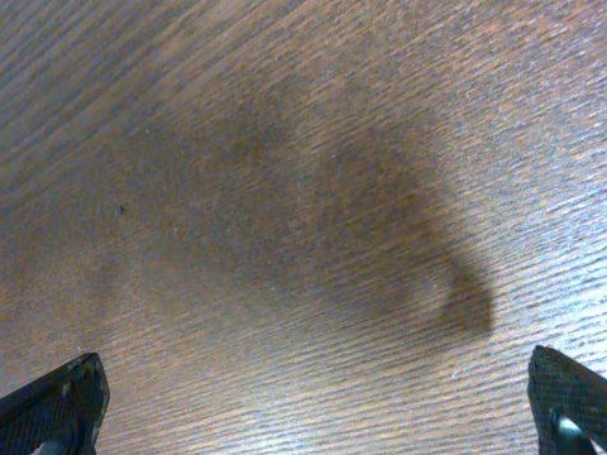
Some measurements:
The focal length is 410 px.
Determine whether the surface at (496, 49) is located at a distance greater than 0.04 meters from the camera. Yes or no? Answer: yes
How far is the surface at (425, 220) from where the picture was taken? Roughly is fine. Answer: 0.11 meters
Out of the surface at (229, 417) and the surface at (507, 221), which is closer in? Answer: the surface at (507, 221)
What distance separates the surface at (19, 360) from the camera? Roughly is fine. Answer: 0.17 meters
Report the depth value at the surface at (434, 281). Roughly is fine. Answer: 0.11 meters
